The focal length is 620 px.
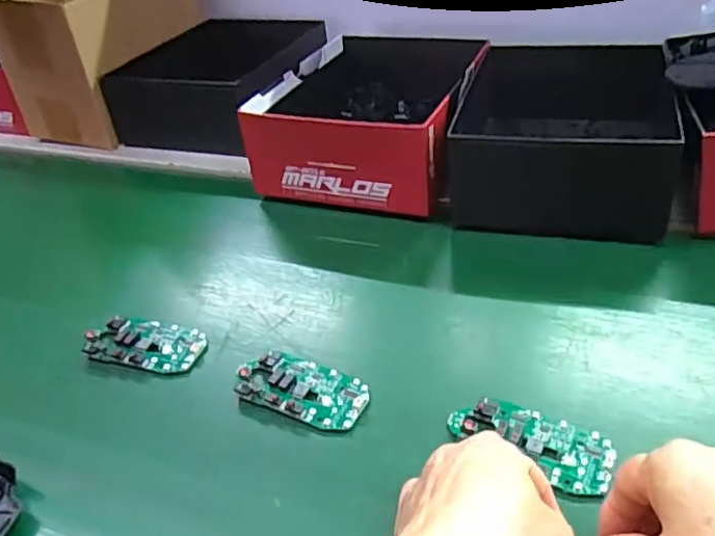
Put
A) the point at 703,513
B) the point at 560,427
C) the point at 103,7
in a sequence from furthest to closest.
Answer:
the point at 103,7 → the point at 560,427 → the point at 703,513

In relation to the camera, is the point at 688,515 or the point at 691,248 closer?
the point at 688,515

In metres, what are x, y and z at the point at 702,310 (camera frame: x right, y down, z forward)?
(0.251, 0.031, 0.437)

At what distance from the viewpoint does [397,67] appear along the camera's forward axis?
76.8 centimetres

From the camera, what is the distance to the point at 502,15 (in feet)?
2.648

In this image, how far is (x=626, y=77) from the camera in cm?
72.8

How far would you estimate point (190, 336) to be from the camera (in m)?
0.477

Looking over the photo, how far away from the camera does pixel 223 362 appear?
0.454 meters

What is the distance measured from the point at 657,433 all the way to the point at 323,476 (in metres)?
0.202

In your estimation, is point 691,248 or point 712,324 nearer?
point 712,324

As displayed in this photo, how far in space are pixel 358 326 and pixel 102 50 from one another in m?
0.464

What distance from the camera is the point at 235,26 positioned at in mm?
871

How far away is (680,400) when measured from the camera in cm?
37.9

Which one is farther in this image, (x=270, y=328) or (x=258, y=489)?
(x=270, y=328)

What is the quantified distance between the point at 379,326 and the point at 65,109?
1.657 ft

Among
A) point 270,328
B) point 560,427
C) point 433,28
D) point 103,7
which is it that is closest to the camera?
point 560,427

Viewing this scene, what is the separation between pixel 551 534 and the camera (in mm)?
243

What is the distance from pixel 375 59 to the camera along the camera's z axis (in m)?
0.776

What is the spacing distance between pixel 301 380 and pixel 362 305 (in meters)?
0.089

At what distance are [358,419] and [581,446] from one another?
0.453 ft

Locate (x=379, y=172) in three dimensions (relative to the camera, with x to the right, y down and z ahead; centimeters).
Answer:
(2.0, -8.5, 55.3)

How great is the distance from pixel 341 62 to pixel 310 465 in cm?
53.9

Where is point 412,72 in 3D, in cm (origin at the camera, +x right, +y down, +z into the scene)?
(6.8, -24.2, 76.1)
